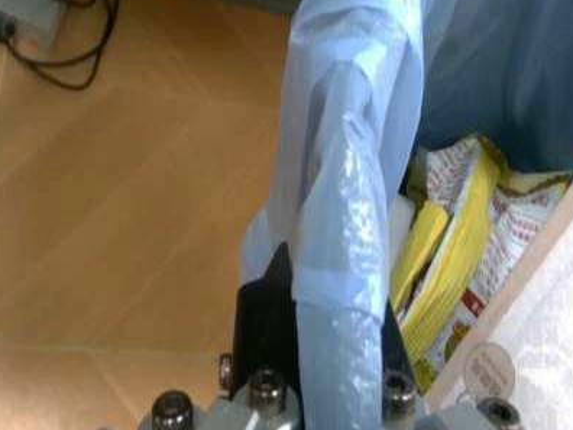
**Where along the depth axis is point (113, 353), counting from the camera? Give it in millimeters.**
733 mm

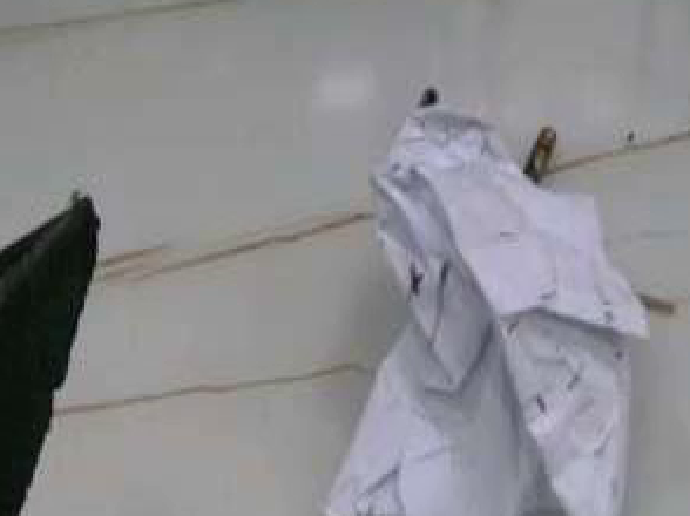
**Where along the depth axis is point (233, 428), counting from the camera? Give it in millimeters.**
318 mm

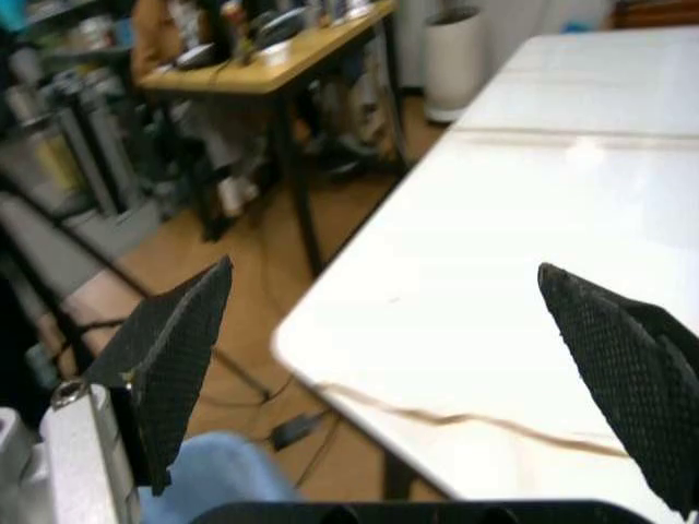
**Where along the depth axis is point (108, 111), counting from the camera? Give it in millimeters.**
2239 mm

